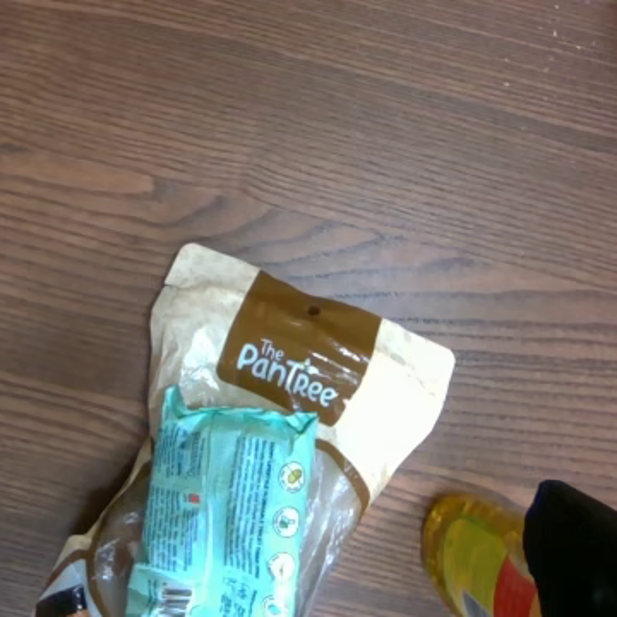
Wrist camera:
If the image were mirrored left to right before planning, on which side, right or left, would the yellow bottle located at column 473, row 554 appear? Left.
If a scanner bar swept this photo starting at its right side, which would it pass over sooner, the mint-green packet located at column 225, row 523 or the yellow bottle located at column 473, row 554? The yellow bottle.
